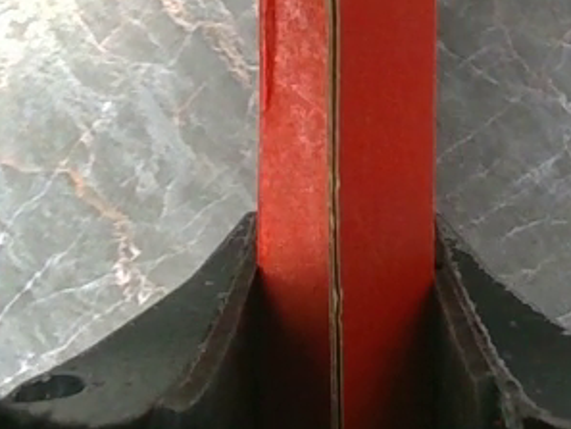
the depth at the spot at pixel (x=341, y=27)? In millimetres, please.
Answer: About 106 millimetres.
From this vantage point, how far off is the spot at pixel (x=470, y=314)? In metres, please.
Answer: About 0.10 metres.
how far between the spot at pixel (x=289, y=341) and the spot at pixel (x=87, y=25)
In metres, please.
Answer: About 0.11 metres.
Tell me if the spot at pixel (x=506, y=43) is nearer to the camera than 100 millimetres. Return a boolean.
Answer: False
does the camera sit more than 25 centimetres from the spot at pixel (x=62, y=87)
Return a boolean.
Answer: False
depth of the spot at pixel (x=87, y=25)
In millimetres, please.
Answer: About 194 millimetres.
